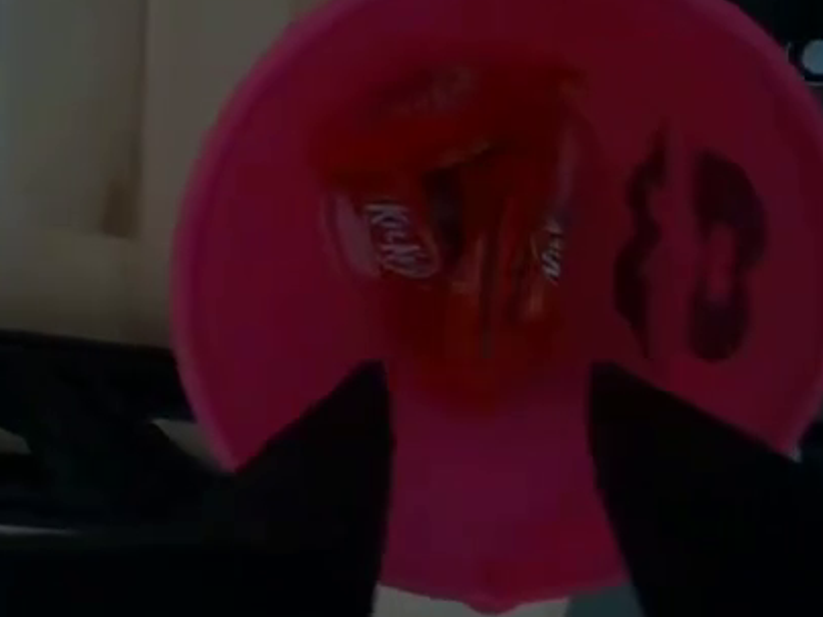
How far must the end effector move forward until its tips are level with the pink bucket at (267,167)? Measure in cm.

Around 6.2 cm

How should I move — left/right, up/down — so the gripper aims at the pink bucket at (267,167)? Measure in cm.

Left by 5.1 cm, up by 2.5 cm

